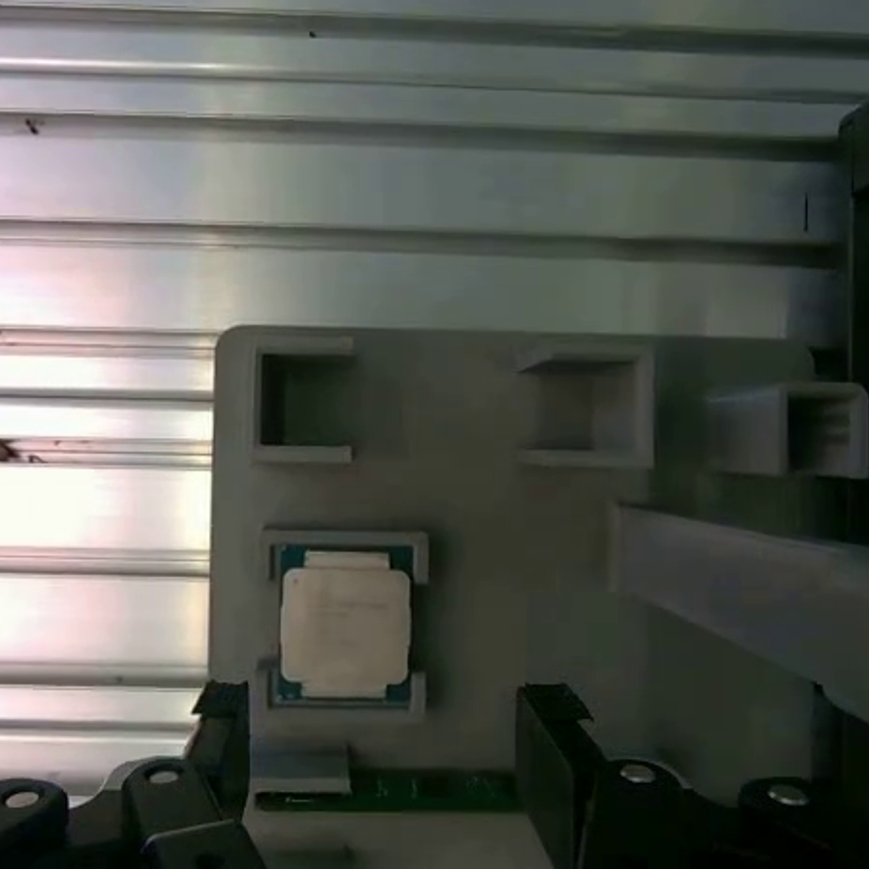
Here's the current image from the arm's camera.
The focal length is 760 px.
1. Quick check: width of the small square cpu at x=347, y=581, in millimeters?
The estimated width of the small square cpu at x=347, y=581 is 44 mm.
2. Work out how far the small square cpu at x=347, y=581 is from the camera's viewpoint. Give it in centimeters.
Measured from the camera, the small square cpu at x=347, y=581 is 25.3 cm away.
